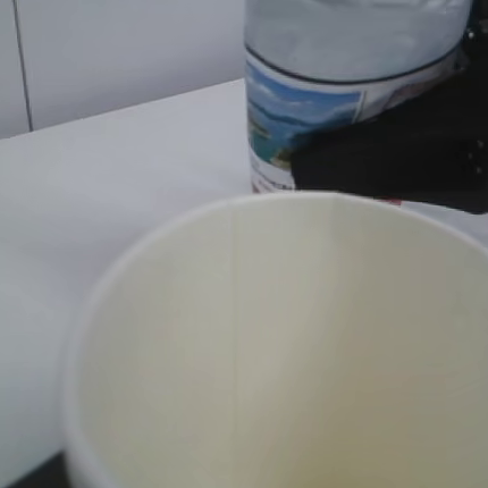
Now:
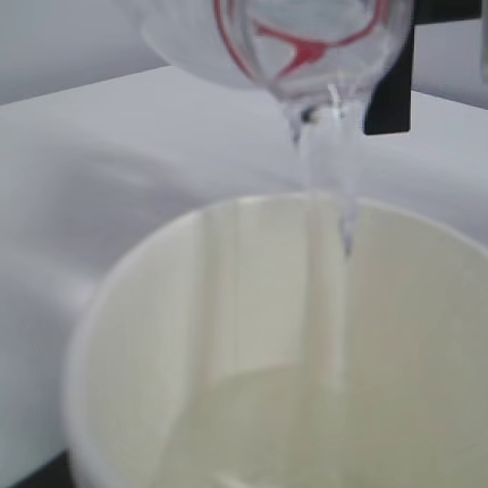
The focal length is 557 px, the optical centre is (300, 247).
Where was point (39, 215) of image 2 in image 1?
[137, 221]
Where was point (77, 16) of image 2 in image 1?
[158, 34]
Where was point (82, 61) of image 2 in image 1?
[160, 76]
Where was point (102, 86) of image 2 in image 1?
[178, 100]
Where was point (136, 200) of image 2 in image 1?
hidden
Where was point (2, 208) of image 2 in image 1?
[105, 214]
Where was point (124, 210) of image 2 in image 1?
hidden
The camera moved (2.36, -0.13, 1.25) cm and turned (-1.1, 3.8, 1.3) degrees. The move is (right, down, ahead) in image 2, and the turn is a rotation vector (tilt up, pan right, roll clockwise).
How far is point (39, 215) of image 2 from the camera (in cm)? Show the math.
In image 1: (137, 221)
Lens distortion: small
With the camera's turn undone = (137, 221) rotated by (1.1, -3.8, -1.3) degrees = (95, 214)
Disparity in x = 95 − 39 = 56 px
Pixels from centre = 95 − 300 = -205 px
Depth = (focal length × move right − pixels from centre × move ahead) / disparity = (557 × 2.36 − (-205) × 1.25) / 56 = (1314.52 − (-256.25)) / 56 = 1570.77 / 56 = 28.0 cm
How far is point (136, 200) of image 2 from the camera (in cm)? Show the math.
In image 1: hidden, so can't triangulate
Estimated depth ≈ 31.4 cm
